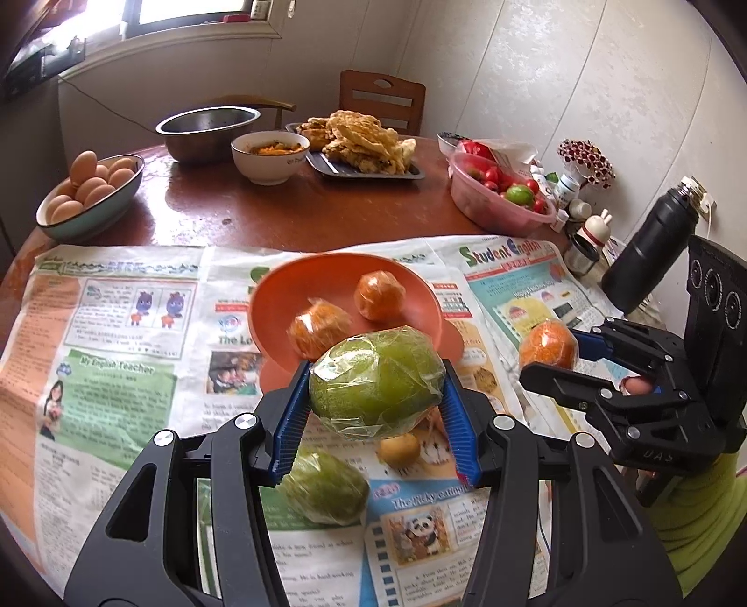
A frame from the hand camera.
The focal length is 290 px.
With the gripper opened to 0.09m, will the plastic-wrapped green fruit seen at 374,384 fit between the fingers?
yes
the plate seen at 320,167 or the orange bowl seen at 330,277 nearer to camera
the orange bowl
